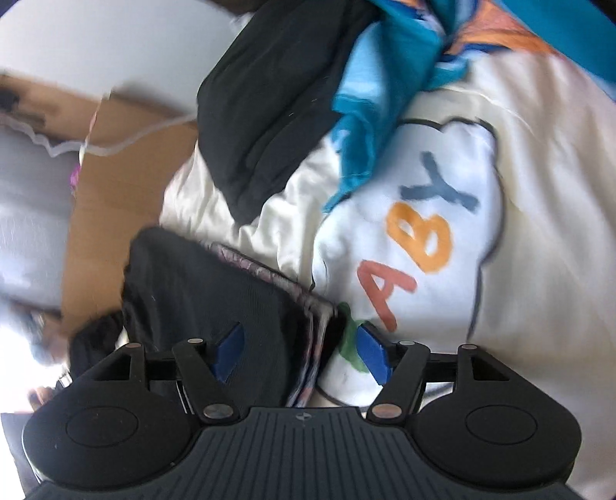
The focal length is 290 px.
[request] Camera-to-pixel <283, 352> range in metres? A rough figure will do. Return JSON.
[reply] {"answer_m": 0.16}
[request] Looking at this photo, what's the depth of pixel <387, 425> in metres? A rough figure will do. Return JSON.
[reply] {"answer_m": 0.05}
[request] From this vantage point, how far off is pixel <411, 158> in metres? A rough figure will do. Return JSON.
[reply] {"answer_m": 0.14}
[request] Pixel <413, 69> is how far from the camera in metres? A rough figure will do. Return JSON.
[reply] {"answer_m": 0.14}
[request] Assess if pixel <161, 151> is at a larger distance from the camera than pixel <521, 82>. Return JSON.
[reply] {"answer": true}
